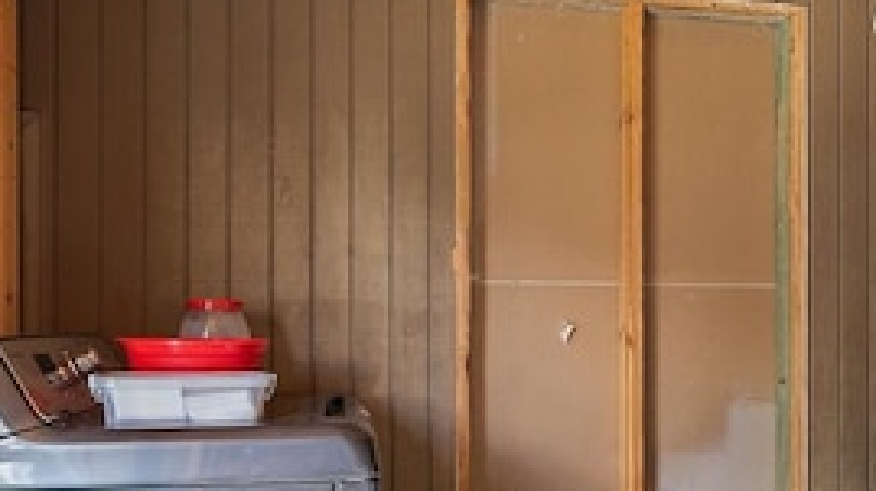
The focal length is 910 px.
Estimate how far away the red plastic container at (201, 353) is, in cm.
164.0
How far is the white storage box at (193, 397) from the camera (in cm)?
154.6
